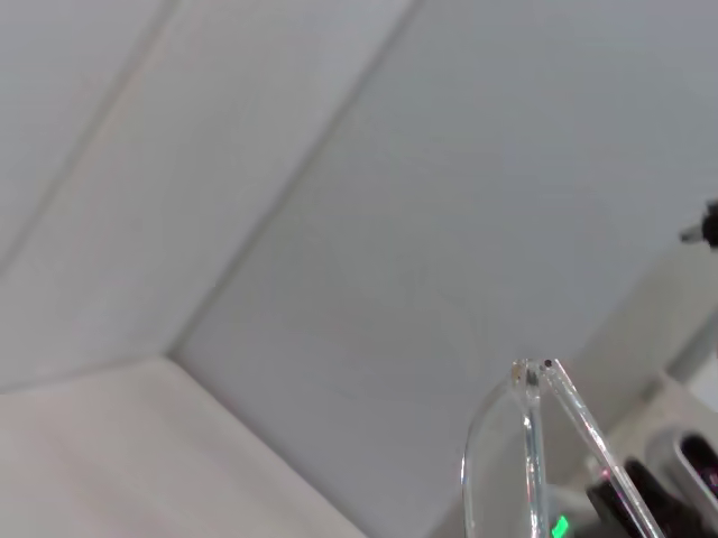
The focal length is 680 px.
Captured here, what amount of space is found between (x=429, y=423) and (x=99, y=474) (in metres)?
0.38

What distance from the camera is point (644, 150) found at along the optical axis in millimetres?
760

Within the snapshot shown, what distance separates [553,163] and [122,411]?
54.2 centimetres

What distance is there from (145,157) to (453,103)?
0.40 m

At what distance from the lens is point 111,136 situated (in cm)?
49.8

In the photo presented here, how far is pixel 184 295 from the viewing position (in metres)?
0.81

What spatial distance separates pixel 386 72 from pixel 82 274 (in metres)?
0.43

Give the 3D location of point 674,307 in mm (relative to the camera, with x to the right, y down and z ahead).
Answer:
(788, 87, 1684)

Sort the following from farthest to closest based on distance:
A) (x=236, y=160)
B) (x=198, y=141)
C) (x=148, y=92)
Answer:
(x=236, y=160), (x=198, y=141), (x=148, y=92)

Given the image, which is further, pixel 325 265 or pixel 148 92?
pixel 325 265

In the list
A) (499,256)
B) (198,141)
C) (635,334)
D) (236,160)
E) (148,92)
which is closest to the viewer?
(148,92)

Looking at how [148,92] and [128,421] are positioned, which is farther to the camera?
[128,421]

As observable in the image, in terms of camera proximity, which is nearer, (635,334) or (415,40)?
(415,40)

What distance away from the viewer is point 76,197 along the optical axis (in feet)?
1.68

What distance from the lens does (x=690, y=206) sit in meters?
0.75

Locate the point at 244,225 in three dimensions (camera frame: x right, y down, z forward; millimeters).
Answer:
(-129, -56, 818)

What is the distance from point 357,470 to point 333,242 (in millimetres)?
282

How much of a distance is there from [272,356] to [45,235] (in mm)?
400

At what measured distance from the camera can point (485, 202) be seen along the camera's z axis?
2.624ft

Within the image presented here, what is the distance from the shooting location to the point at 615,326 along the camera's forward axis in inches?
66.76

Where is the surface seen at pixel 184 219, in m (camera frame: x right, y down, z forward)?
(-0.166, -0.053, 0.680)

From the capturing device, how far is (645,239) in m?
0.76

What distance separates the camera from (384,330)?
2.728 feet
